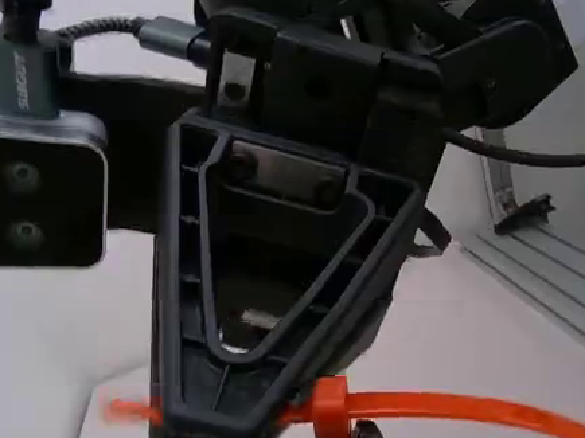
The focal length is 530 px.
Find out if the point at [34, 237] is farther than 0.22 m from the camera no
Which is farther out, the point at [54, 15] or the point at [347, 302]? point at [54, 15]
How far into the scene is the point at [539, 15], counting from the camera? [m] 0.225
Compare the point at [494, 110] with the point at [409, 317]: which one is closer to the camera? point at [494, 110]
